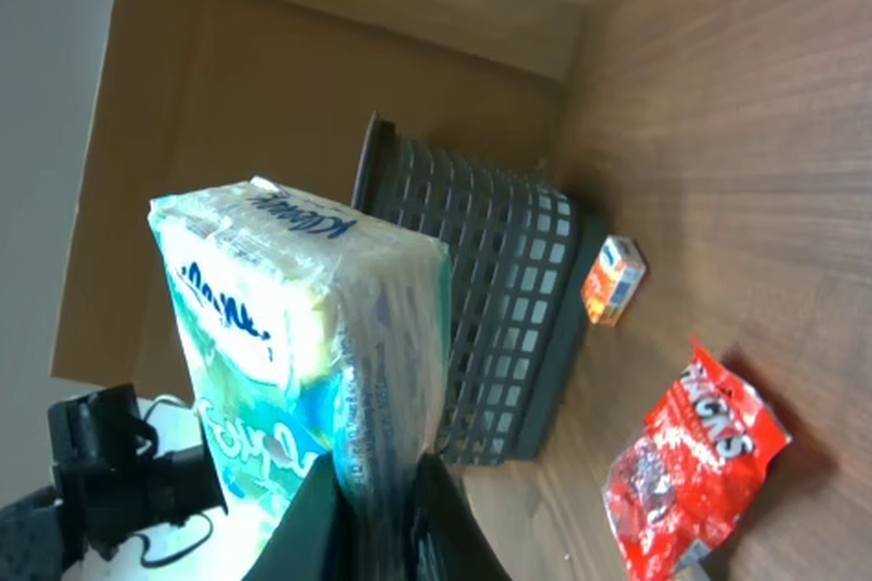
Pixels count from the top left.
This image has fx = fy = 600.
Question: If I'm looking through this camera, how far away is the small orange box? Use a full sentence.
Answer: The small orange box is at a depth of 21.8 inches.

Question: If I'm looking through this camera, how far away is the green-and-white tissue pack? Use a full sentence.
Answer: The green-and-white tissue pack is at a depth of 3.2 inches.

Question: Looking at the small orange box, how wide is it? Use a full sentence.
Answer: The real width of the small orange box is roughly 1.8 inches.

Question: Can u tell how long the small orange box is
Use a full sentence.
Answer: Based on the photo, the length of the small orange box is estimated at 3.4 inches.

